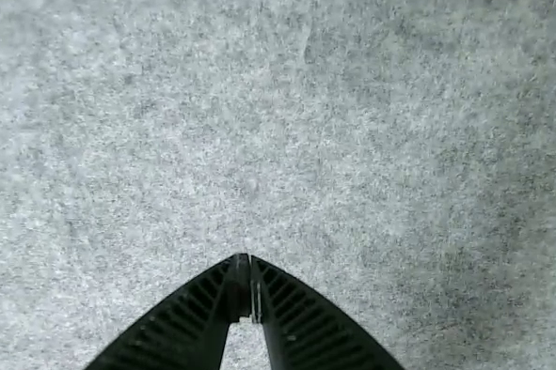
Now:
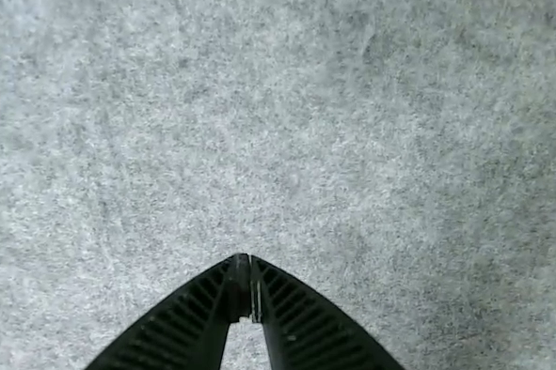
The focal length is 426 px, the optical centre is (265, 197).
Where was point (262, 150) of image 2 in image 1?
[217, 158]
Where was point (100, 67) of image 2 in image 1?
[48, 90]
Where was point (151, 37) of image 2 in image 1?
[95, 57]
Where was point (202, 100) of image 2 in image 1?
[151, 114]
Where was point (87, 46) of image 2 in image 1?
[33, 72]
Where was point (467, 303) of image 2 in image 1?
[442, 293]
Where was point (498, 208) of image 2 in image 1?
[461, 196]
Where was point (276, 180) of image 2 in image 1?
[234, 186]
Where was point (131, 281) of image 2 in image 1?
[106, 296]
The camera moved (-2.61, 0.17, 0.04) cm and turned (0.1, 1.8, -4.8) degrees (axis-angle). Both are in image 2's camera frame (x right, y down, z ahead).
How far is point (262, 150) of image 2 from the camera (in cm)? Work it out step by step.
Match in image 1: (217, 158)
Lens distortion: small
With the camera's turn undone = (217, 158) rotated by (-0.1, -1.8, 4.8) degrees = (207, 154)
Shift in x = 207 − 262 = -55 px
Pixels from centre = 207 − 265 = -58 px
Depth = (focal length × move right − pixels from centre × move ahead) / shift = (426 × (-2.61) − (-58) × 0.04) / (-55) = (-1111.86 − (-2.32)) / (-55) = -1109.54 / (-55) = 20.2 cm
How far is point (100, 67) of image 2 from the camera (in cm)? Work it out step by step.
Match in image 1: (48, 90)
Lens distortion: small
With the camera's turn undone = (48, 90) rotated by (-0.1, -1.8, 4.8) degrees = (41, 70)
Shift in x = 41 − 100 = -59 px
Pixels from centre = 41 − 265 = -224 px
Depth = (focal length × move right − pixels from centre × move ahead) / shift = (426 × (-2.61) − (-224) × 0.04) / (-59) = (-1111.86 − (-8.96)) / (-59) = -1102.9 / (-59) = 18.7 cm
